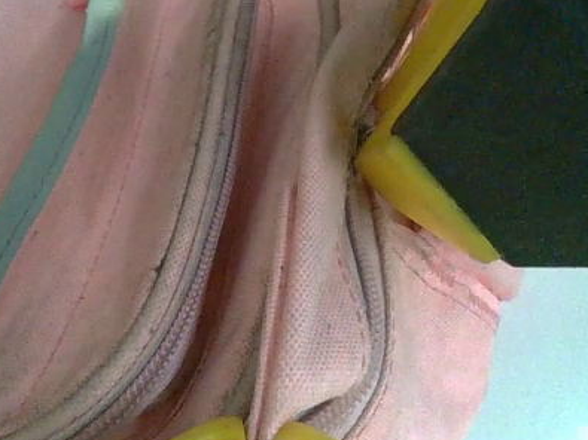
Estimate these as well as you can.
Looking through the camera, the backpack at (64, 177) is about 5.5 inches away.
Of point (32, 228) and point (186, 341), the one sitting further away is point (32, 228).
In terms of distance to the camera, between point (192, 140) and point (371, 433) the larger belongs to point (192, 140).
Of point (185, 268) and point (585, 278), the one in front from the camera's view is point (185, 268).
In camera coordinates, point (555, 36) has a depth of 3.4 inches.
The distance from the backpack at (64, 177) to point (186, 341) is 2.2 inches.
